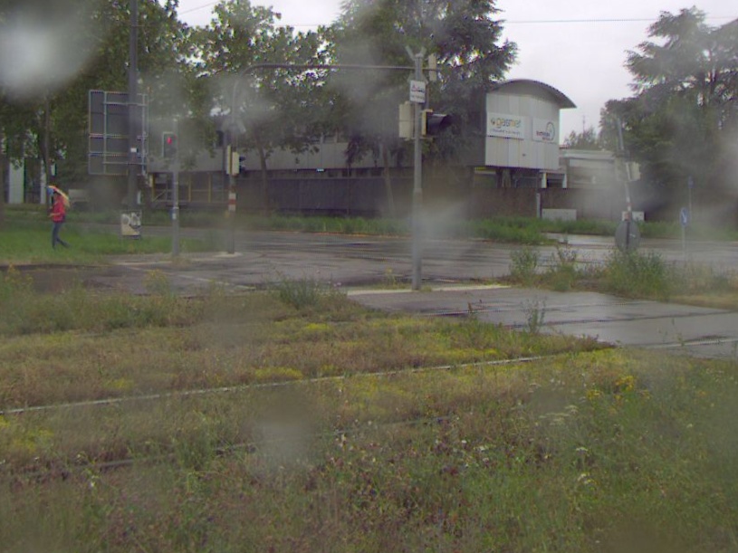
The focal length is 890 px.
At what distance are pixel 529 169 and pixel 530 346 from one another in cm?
5945

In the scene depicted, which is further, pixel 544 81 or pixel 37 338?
pixel 544 81

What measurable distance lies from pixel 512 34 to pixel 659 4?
26.6 meters

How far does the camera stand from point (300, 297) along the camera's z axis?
37.9ft

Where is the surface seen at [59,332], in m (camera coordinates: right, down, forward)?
(-3.06, 0.53, 8.70)

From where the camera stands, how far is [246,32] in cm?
5696

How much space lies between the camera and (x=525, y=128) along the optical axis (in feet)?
203

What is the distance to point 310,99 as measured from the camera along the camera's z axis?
5645cm

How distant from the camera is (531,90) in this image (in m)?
62.4

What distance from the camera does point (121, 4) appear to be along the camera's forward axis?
1330 inches

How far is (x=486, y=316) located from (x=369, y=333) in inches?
77.1

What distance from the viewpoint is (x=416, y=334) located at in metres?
9.07

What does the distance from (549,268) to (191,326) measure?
8.16 metres

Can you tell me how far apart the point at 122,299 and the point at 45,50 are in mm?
23001

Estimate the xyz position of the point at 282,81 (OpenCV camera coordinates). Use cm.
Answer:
(-533, -1154, 5382)

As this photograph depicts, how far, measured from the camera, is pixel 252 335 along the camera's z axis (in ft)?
29.6

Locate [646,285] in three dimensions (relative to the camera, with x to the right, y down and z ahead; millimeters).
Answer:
(4434, 114, 14779)

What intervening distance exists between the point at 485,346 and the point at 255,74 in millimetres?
47703

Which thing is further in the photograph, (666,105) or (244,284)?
(666,105)

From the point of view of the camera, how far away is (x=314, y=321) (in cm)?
993

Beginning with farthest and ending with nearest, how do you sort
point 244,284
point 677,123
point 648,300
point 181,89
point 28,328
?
point 181,89
point 677,123
point 648,300
point 244,284
point 28,328

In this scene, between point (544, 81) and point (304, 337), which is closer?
point (304, 337)

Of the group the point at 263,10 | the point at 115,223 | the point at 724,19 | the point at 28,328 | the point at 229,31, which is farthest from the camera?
the point at 724,19
